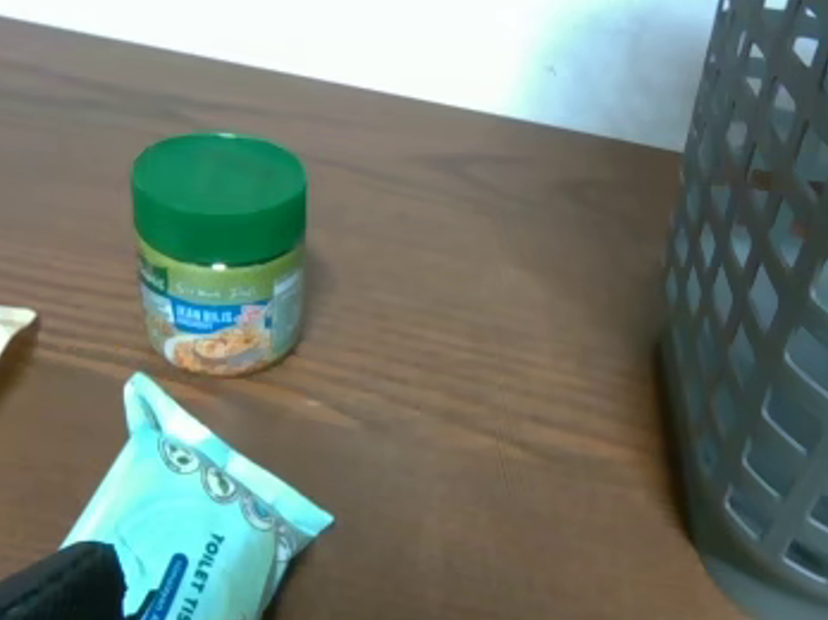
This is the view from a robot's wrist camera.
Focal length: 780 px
**Question:** Need the small green-lidded jar's length. Use inches. Answer in JSON.
**Answer:** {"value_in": 4}

**Question:** Can the hand, opened 1 inch, get around the small green-lidded jar? Answer in JSON.
**Answer:** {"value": false}

**Question:** Depth estimate for the teal wipes packet, please. Use inches. Answer in JSON.
**Answer:** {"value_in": 9}

